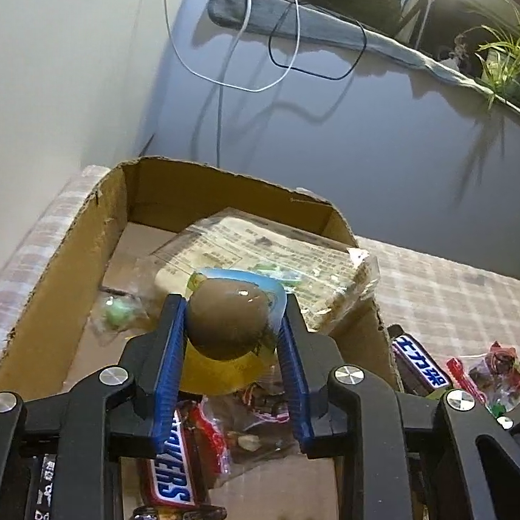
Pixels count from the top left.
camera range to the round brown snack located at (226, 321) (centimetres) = 10.4
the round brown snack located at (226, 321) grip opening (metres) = 0.024
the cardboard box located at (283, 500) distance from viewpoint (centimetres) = 14.2
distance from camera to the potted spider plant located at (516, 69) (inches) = 22.6
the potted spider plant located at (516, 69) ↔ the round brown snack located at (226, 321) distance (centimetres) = 82.6
